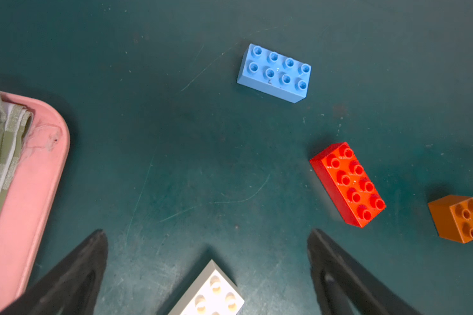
Find the distance between the orange block near (456, 212) and the camera.
[1] 28.1 centimetres
[2] 19.5 centimetres
2
Tell me the actual length of the long blue brick.
[1] 10.9 centimetres
[2] 6.5 centimetres
[3] 2.3 centimetres
[4] 3.8 centimetres
2
Depth of the long blue brick from the viewer?
[1] 19.4 centimetres
[2] 31.5 centimetres
[3] 12.0 centimetres
[4] 7.4 centimetres
1
What's the as-the-crow-flies distance from the pink tray near (20, 228) to the long blue brick near (272, 73)?
[1] 35.0 centimetres
[2] 81.4 centimetres
[3] 53.4 centimetres
[4] 23.0 centimetres
4
